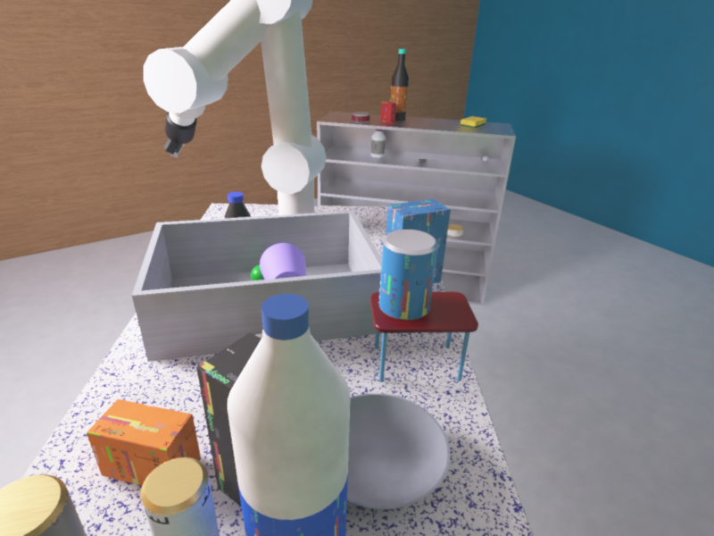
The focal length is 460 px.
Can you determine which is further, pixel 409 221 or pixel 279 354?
pixel 409 221

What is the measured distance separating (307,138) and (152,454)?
0.710 m

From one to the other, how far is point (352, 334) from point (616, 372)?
5.393 ft

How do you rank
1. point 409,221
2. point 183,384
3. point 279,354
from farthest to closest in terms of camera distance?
point 409,221
point 183,384
point 279,354

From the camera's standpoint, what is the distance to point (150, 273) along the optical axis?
2.407 feet

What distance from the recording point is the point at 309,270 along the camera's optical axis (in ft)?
3.182

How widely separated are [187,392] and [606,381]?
1798mm

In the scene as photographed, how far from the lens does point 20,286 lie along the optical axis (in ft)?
7.885

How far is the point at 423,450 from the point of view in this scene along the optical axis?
565mm

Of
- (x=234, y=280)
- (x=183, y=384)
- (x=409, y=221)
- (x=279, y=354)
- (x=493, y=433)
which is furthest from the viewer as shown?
(x=234, y=280)

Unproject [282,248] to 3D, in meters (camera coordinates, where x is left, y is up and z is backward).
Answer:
(0.134, 0.034, -0.834)

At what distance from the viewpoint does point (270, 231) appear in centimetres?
92.4

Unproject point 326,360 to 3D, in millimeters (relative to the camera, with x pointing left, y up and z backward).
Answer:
(21, -64, -323)

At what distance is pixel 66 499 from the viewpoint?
38.4 cm

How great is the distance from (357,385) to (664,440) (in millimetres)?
1520

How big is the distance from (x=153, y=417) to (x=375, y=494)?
0.264 m

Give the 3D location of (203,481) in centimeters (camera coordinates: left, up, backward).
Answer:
(12.8, -17.7, -38.6)

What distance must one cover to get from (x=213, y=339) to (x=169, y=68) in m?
0.506

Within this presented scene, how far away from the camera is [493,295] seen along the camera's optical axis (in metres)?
2.468

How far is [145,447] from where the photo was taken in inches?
19.28

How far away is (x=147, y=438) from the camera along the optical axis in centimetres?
49.7

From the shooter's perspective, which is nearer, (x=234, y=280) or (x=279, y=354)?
(x=279, y=354)
